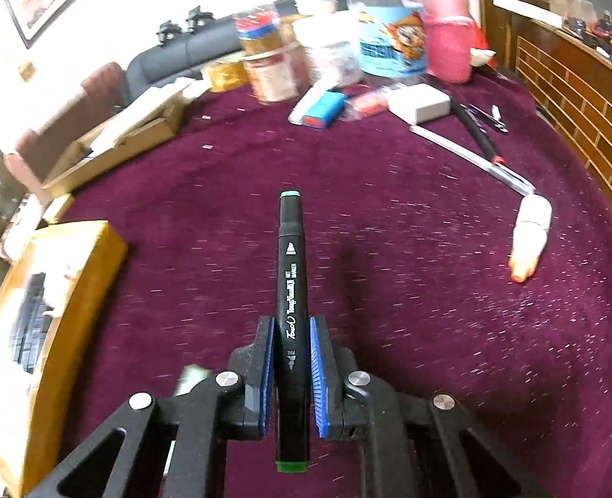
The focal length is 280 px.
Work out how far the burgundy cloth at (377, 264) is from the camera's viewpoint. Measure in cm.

19cm, roughly.

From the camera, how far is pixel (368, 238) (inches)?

The camera is 8in from pixel (368, 238).

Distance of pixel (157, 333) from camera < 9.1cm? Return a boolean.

False

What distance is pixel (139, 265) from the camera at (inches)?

Roughly 10in.

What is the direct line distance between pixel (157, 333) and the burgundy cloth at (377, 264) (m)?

I get 0.18m.

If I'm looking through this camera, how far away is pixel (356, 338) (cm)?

Roughly 17cm.

